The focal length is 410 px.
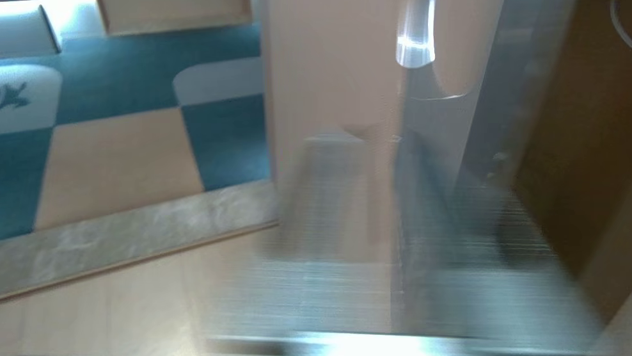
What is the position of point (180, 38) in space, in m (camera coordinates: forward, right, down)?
(2.759, -0.895, -0.919)

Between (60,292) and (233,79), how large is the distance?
1382mm

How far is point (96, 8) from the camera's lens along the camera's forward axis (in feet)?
8.874

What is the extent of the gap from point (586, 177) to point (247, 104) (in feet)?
6.606

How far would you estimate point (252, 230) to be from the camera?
4.597ft

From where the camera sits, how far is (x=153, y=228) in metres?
1.410

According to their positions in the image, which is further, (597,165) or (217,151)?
(217,151)

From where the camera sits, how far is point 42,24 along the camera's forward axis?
8.069 ft

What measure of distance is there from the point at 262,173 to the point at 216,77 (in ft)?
3.061

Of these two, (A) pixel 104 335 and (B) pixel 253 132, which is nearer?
(A) pixel 104 335

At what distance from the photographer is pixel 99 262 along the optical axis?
1.308 metres

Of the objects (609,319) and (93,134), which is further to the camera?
(93,134)

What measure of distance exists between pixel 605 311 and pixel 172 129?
1936 millimetres

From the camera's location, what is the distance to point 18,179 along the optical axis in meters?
1.631

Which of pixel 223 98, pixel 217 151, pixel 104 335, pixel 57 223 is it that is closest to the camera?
pixel 104 335

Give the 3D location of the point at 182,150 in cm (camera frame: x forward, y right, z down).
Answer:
(177.3, -55.6, -11.8)

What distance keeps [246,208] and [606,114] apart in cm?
140.8

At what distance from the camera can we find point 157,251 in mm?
1334

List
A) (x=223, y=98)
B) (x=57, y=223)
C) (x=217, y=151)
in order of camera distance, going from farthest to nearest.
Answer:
(x=223, y=98) → (x=217, y=151) → (x=57, y=223)

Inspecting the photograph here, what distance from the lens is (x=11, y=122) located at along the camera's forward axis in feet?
6.360

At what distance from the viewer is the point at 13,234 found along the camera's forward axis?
1412mm

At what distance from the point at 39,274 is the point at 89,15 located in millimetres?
2081

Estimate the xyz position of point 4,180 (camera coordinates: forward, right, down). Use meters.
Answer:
(1.632, -1.167, 0.006)
